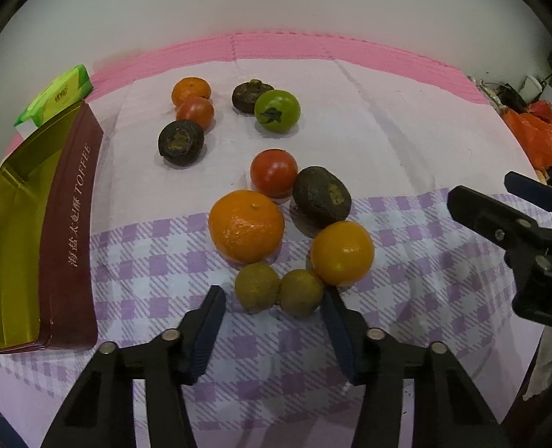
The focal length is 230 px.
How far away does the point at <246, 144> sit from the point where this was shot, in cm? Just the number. 17.5
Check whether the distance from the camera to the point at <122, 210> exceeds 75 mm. yes
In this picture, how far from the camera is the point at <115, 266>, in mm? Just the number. 124
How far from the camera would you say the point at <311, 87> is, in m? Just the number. 0.223
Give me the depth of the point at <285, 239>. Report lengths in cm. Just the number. 14.0
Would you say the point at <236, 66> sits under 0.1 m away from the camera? no
